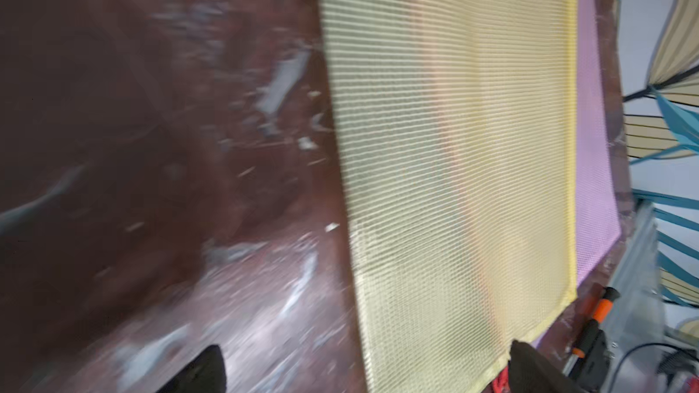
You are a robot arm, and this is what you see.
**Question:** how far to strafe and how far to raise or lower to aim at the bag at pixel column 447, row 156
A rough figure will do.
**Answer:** right 5 cm and up 2 cm

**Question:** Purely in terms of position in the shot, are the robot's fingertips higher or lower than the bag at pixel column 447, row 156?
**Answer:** lower

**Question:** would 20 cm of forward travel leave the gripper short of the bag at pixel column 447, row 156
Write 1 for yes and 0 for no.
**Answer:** 0

